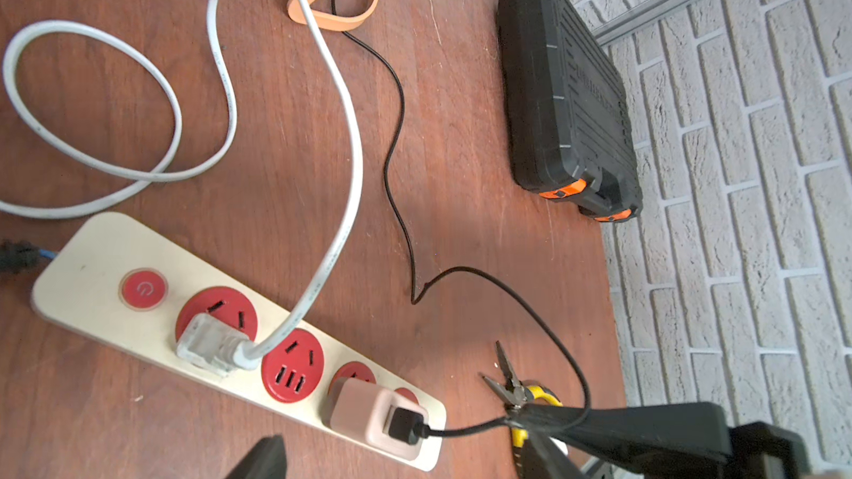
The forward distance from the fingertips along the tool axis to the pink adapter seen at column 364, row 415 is 6.1 cm.
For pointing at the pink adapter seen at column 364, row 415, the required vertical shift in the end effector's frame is down.
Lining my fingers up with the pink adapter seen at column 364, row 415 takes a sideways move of 2.1 cm left.
